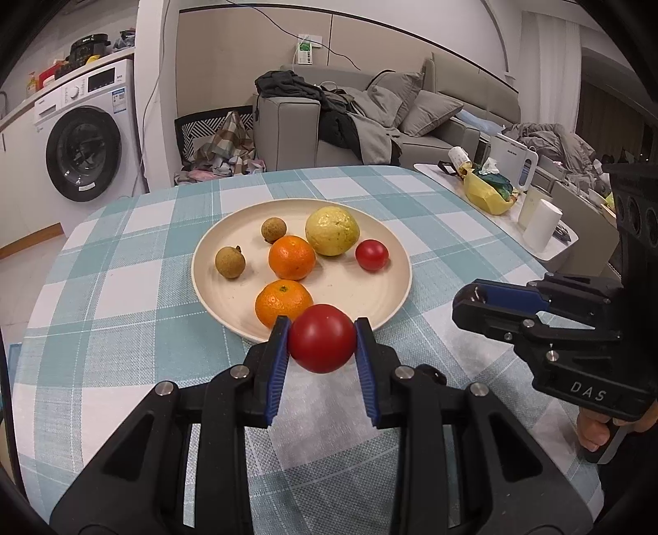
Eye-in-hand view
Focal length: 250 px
The big red tomato near (322, 338) appears at a camera distance of 11.0 cm.
Along the camera's viewing axis, the plate near (383, 305) is 24.4 cm out.
Measured in 3D, the distance from the big red tomato near (322, 338) to the plate near (383, 305) is 14.7 cm.
For the point at (523, 317) versus the point at (211, 64), the deeper object is the point at (211, 64).
The distance from the camera to the point at (337, 391) comes out to 18.3 cm.
From where the picture was taken, the point at (450, 281) is about 29.1 cm away.
In the comparison between the point at (372, 303) and the point at (432, 233), the closer to the camera is the point at (372, 303).
